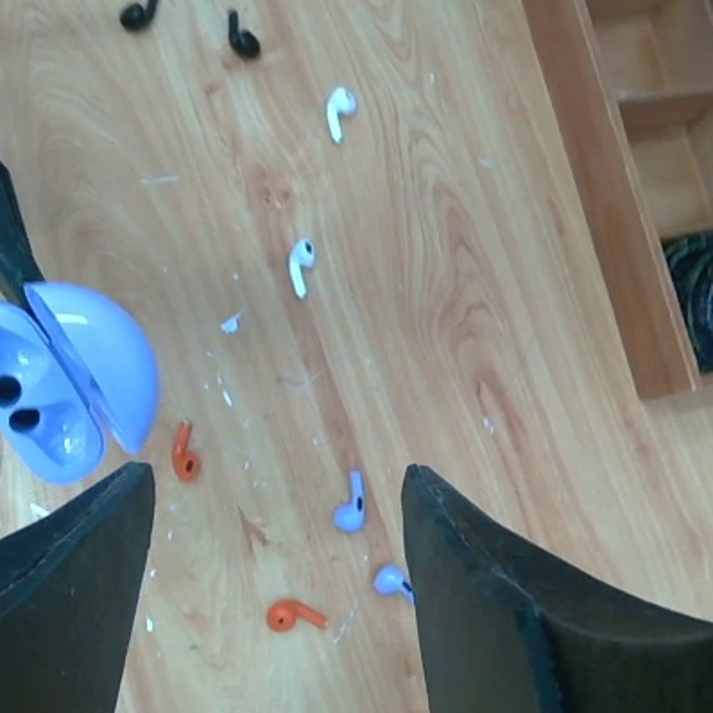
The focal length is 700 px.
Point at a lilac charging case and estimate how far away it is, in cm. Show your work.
Location: (63, 377)
Edge pixels: (23, 288), (102, 457)
Size in the image = sqrt((102 - 23)**2 + (457 - 288)**2) = 187 px
True size ~ 4.5 cm
Distance from the camera = focal length * true size / size in the image = 700 * 4.5 / 187 = 16.8 cm
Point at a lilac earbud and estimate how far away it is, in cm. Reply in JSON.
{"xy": [389, 583], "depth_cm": 37.4}
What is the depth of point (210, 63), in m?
0.417
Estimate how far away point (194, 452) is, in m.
0.378
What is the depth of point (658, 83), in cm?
46.2
